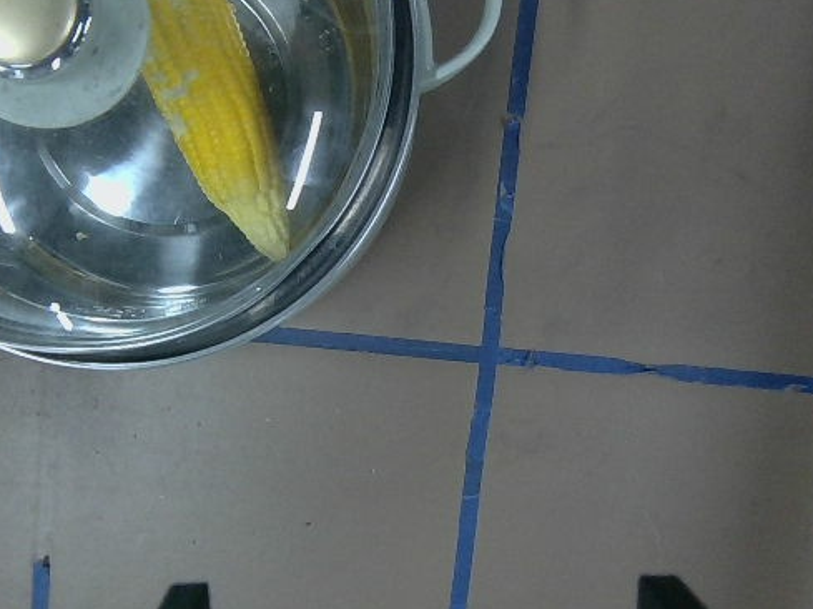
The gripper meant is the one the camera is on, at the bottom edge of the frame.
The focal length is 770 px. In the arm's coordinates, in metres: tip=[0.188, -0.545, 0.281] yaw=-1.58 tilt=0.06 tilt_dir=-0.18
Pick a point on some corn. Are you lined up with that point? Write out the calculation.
Corn: at (202, 80)
Going straight down, the gripper lands at: (380, 399)
Offset right in the image ≈ -0.074 m
Offset up in the image ≈ 0.154 m
Image right, in the arm's axes = (cos(yaw), sin(yaw)) = (cos(-1.58), sin(-1.58)) = (-0.009, -1.000)
Image up, in the arm's axes = (-sin(yaw), cos(yaw)) = (1.000, -0.009)
Move = offset right × image right + offset up × image up = -0.074 × (-0.009, -1.000) + 0.154 × (1.000, -0.009) = (0.155, 0.073) m
Target = tip + move = (0.188, -0.545) + (0.155, 0.073) = (0.343, -0.472) m
Length of the move = √(0.155² + 0.073²) = 0.171 m
Lined up (within 0.02 m)? 0.171 ≥ 0.02, so no
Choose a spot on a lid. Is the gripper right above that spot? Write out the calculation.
Lid: at (5, 185)
Going straight down, the gripper lands at: (380, 399)
Offset right in the image ≈ -0.172 m
Offset up in the image ≈ 0.115 m
Image right, in the arm's axes = (cos(yaw), sin(yaw)) = (cos(-1.58), sin(-1.58)) = (-0.009, -1.000)
Image up, in the arm's axes = (-sin(yaw), cos(yaw)) = (1.000, -0.009)
Move = offset right × image right + offset up × image up = -0.172 × (-0.009, -1.000) + 0.115 × (1.000, -0.009) = (0.117, 0.171) m
Target = tip + move = (0.188, -0.545) + (0.117, 0.171) = (0.305, -0.374) m
Length of the move = √(0.117² + 0.171²) = 0.207 m
Lined up (within 0.02 m)? 0.207 ≥ 0.02, so no
